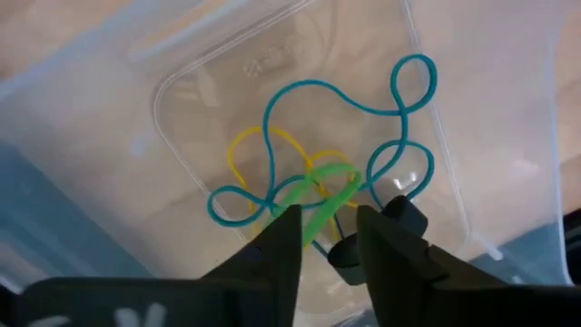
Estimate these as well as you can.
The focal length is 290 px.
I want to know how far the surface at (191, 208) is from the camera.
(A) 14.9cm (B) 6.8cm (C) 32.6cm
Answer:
A
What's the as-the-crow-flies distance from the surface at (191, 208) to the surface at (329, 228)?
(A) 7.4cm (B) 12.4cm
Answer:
A
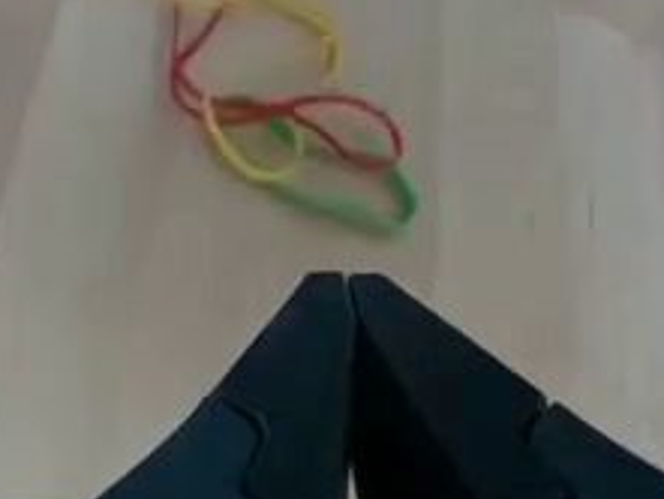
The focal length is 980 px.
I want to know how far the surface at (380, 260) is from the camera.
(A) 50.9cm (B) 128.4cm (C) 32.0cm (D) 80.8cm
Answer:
C
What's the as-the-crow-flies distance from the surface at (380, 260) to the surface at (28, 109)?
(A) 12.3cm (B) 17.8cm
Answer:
A
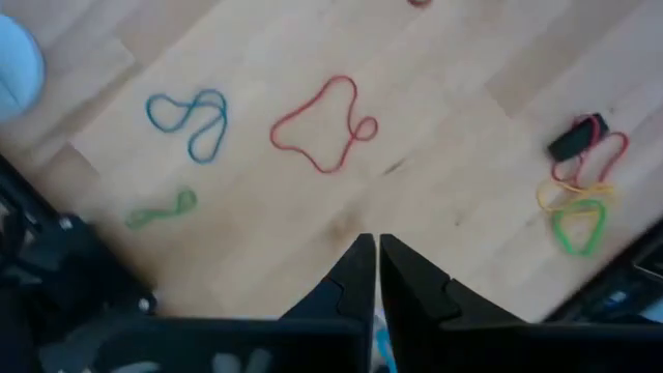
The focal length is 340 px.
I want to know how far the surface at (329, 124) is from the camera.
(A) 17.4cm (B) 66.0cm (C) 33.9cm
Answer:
C
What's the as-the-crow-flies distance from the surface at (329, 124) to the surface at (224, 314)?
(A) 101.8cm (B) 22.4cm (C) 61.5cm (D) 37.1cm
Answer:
B
